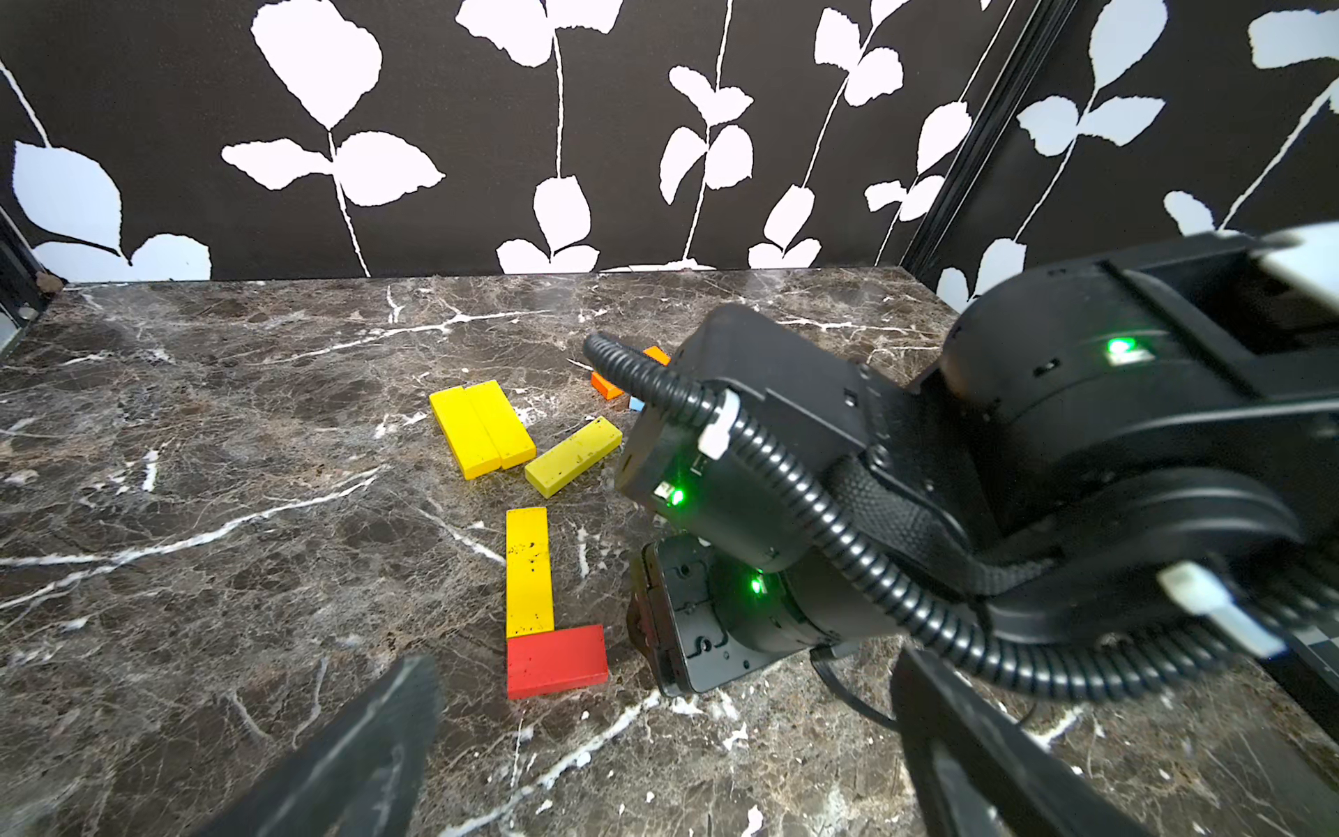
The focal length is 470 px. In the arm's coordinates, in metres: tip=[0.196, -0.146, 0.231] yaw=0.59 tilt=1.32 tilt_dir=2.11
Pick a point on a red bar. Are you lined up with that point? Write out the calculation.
Red bar: pixel (555, 660)
Spot straight below the gripper: below the image
Offset right in the image ≈ -0.026 m
Offset up in the image ≈ 0.079 m
Image right, in the arm's axes = (cos(yaw), sin(yaw)) = (cos(0.59), sin(0.59)) = (0.831, 0.556)
Image up, in the arm's axes = (-sin(yaw), cos(yaw)) = (-0.556, 0.831)
Move = offset right × image right + offset up × image up = -0.026 × (0.831, 0.556) + 0.079 × (-0.556, 0.831) = (-0.066, 0.051) m
New position = tip + move = (0.196, -0.146) + (-0.066, 0.051) = (0.130, -0.095) m
Length of the move = √((-0.066)² + 0.051²) = 0.083 m
Lined up (within 0.02 m)? 0.083 ≥ 0.02, so no
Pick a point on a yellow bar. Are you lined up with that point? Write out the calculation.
Yellow bar: pixel (527, 521)
Spot straight below the gripper: below the image
Offset right in the image ≈ -0.061 m
Offset up in the image ≈ 0.171 m
Image right, in the arm's axes = (cos(yaw), sin(yaw)) = (cos(0.59), sin(0.59)) = (0.831, 0.556)
Image up, in the arm's axes = (-sin(yaw), cos(yaw)) = (-0.556, 0.831)
Move = offset right × image right + offset up × image up = -0.061 × (0.831, 0.556) + 0.171 × (-0.556, 0.831) = (-0.146, 0.108) m
New position = tip + move = (0.196, -0.146) + (-0.146, 0.108) = (0.050, -0.038) m
Length of the move = √((-0.146)² + 0.108²) = 0.182 m
Lined up (within 0.02 m)? 0.182 ≥ 0.02, so no
